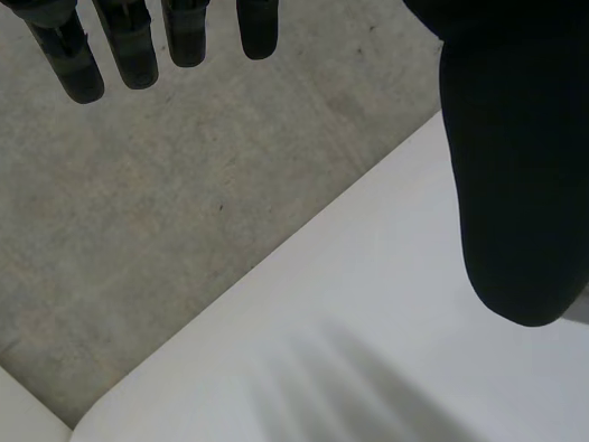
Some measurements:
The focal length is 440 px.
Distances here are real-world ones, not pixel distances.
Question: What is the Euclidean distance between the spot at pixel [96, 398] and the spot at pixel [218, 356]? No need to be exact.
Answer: ~0.26 metres

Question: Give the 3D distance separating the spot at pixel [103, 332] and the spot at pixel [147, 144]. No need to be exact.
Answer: ~0.27 metres

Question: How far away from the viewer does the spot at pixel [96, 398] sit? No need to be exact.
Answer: ~0.61 metres

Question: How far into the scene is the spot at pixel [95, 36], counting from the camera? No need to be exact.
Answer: ~0.55 metres

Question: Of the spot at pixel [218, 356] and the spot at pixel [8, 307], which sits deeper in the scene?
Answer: the spot at pixel [8, 307]

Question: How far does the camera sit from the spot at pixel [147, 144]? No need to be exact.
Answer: ~0.59 metres

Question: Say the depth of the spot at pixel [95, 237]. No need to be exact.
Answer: ~0.58 metres

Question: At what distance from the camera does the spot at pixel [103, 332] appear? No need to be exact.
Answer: ~0.60 metres

